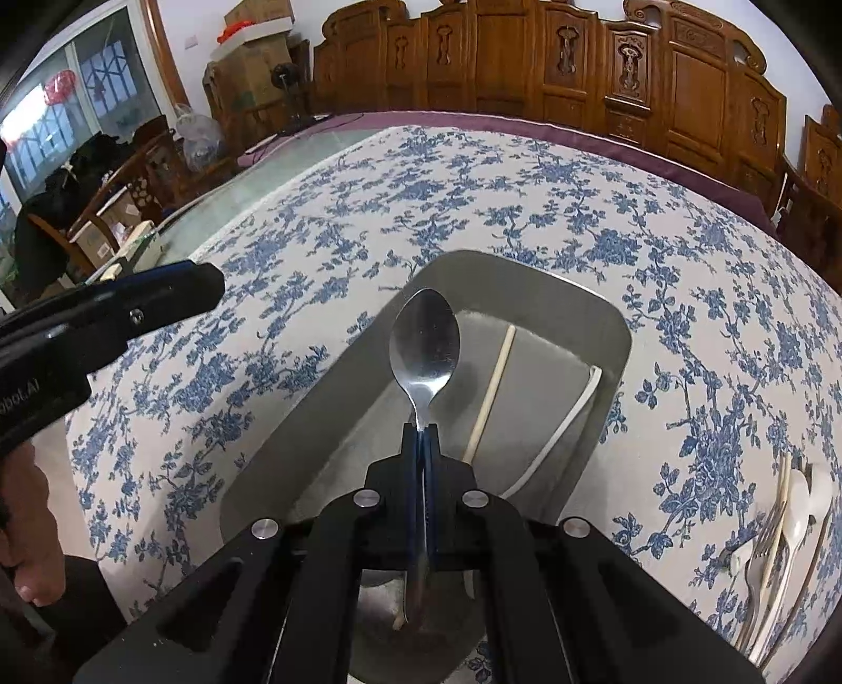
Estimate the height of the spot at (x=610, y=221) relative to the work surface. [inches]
0.0 inches

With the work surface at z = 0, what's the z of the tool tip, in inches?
1.9 inches

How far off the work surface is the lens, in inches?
6.8 inches

